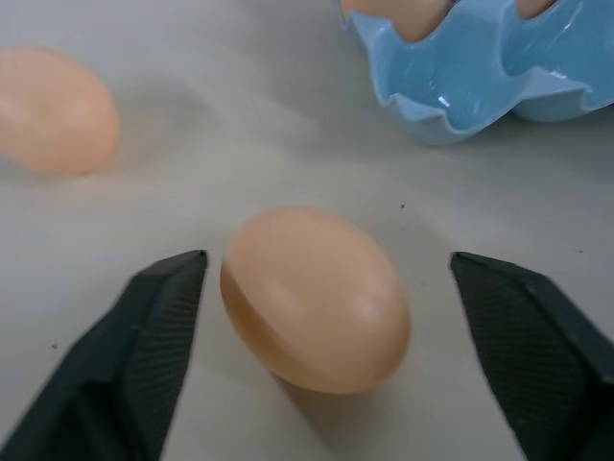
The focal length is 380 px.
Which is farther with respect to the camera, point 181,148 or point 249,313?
point 181,148

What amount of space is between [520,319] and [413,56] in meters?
0.125

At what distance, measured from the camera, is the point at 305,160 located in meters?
0.152

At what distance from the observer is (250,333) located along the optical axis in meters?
0.092

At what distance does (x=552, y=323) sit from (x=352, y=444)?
0.055 m

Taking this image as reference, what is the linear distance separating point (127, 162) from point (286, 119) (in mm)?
69

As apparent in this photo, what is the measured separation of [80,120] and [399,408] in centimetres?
13.5

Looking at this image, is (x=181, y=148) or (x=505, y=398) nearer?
(x=505, y=398)

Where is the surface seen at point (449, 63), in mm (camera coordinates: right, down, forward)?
(59, -70, 154)

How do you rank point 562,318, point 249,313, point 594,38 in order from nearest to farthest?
point 562,318 < point 249,313 < point 594,38

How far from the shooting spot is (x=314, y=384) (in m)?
0.088

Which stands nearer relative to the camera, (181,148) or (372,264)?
(372,264)

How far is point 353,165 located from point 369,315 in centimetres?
7.9

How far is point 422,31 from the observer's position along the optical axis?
0.157 meters

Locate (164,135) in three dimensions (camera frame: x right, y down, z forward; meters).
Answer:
(-0.061, -0.041, 0.162)

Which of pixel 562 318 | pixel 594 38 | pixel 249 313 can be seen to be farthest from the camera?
pixel 594 38

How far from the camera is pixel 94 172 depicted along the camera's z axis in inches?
5.91

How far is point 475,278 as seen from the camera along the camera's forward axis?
3.54 inches

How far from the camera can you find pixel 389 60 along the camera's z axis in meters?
0.156

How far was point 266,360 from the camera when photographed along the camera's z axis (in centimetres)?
9.3

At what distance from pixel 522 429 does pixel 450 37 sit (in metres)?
0.143

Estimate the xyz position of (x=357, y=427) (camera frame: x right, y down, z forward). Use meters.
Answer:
(0.013, 0.049, 0.094)

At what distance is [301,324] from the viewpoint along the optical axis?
84mm
